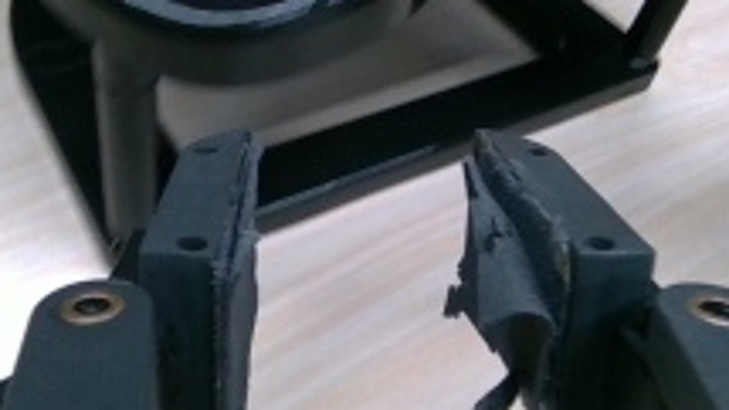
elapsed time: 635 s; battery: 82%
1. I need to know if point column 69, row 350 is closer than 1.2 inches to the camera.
nope
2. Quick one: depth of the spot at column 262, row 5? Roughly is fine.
7 inches
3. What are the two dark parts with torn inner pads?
gripper fingers
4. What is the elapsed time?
635 s
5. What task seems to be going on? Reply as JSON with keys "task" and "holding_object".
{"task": "unclear; open gripper near a black frame", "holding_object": false}
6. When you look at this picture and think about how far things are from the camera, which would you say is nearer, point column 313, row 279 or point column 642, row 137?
point column 313, row 279
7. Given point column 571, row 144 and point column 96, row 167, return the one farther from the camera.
point column 571, row 144
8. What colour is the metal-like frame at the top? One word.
Black
